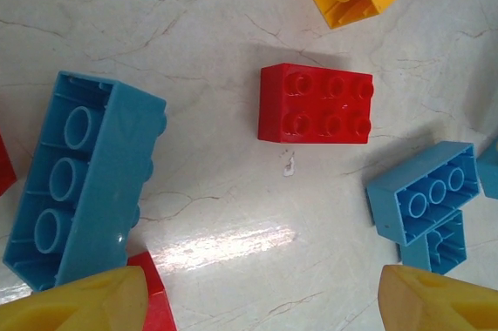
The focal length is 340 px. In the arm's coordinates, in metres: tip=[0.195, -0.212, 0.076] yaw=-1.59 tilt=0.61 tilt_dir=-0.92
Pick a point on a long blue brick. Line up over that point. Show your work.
Long blue brick: pixel (81, 180)
Where the gripper would land: (193, 228)
Error right in the image: about -0.042 m
Error up in the image: about 0.028 m
Image right, in the arm's axes = (cos(yaw), sin(yaw)) = (cos(-1.59), sin(-1.59)) = (-0.019, -1.000)
Image up, in the arm's axes = (-sin(yaw), cos(yaw)) = (1.000, -0.019)
Move = error right * image right + error up * image up = -0.042 * (-0.019, -1.000) + 0.028 * (1.000, -0.019) = (0.029, 0.041) m
New position = tip + move = (0.195, -0.212) + (0.029, 0.041) = (0.224, -0.171) m
Distance to move = sqrt(0.029^2 + 0.041^2) = 0.050 m
Lined up to begin with (within 0.02 m)? 0.050 >= 0.02, so no
